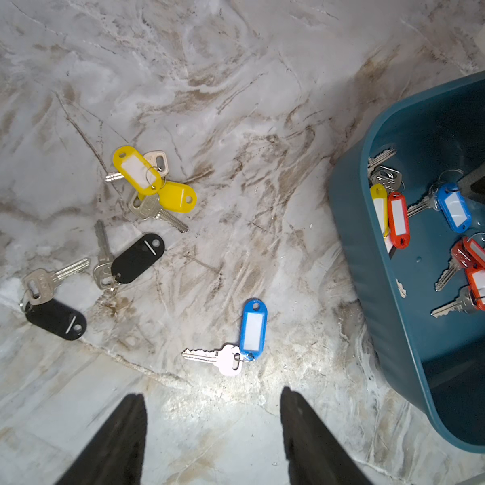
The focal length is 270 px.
If a cloth is pulled across the picture starting from the right edge, which gets covered first: the silver key @ (x=226, y=359) or the yellow tag @ (x=131, y=164)? Format: JSON
Answer:
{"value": "the silver key"}
If I tell you to grab whichever is farther right in the image, which do you take, the silver key @ (x=226, y=359) or the yellow tag @ (x=131, y=164)? Format: JSON
Answer:
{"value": "the silver key"}
